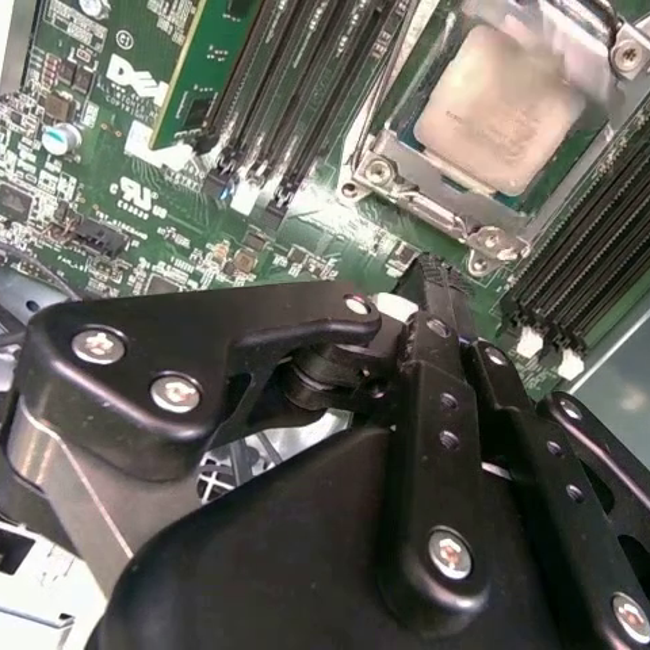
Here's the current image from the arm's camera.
> If an object at the centre and the cpu were listed from right to left, would the cpu be listed before or after the centre object?
before
> If you covered the right half of this photo with your hand, would most of the cpu still be visible?
no
> Want the green board @ (113, 188) closer to the image centre? Push it from which side, right or left?
left
